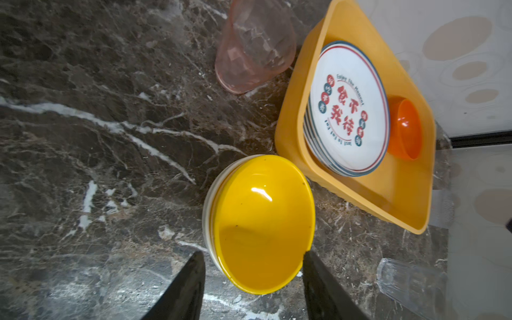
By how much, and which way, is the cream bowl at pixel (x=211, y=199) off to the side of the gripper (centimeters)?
Left: 3.4 cm.

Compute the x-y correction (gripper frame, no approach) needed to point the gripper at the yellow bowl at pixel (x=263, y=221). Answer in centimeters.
Right: 1.3 cm and down: 6.1 cm.

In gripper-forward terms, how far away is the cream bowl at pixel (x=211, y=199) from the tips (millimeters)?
60 mm.

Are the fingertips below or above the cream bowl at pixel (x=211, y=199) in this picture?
Below.

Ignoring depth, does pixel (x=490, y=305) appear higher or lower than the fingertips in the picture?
Lower.

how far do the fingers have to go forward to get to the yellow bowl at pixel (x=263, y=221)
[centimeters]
9.0 cm.

